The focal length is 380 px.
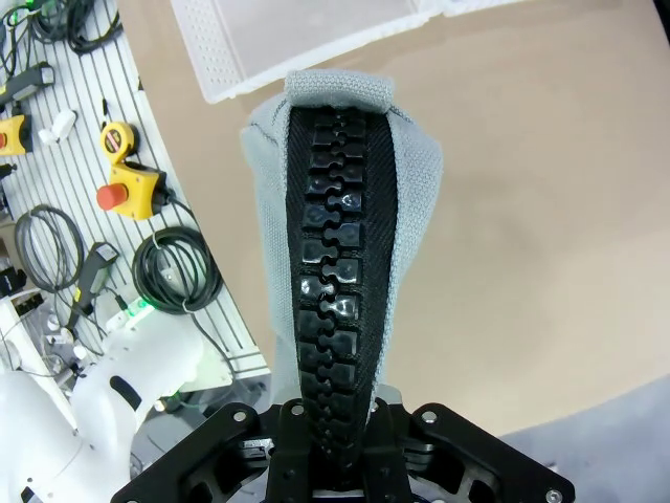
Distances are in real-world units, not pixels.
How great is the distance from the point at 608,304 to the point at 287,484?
0.446 m

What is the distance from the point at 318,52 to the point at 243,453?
0.911ft

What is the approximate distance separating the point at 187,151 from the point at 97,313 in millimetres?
472

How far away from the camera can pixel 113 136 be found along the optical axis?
506 millimetres

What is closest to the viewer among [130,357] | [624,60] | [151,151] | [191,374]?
[624,60]

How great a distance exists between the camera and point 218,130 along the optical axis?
1.255ft

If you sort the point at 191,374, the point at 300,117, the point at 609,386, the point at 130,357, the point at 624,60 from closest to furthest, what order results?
the point at 300,117
the point at 624,60
the point at 609,386
the point at 130,357
the point at 191,374

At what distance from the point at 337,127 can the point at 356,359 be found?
0.184 feet

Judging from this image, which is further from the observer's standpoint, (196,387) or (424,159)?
(196,387)

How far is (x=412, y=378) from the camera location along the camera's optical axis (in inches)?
17.65

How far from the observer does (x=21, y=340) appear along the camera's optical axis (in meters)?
0.646

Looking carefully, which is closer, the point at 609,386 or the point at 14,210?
the point at 609,386

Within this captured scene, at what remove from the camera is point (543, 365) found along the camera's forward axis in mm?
412

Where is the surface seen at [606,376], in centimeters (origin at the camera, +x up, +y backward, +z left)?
(-15.8, -40.3, -36.4)

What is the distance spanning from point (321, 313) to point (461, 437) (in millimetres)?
57

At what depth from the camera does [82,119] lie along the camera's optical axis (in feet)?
1.795

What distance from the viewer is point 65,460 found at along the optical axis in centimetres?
32.6

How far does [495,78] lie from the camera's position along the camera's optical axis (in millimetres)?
316

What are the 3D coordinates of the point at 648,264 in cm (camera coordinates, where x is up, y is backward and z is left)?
(-0.7, -34.4, -37.2)

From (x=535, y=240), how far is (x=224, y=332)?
1.640ft

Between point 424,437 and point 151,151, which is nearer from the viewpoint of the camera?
point 424,437

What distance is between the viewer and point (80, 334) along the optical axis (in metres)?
0.712

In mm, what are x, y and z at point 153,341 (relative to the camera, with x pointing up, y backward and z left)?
(-131, -550, 290)
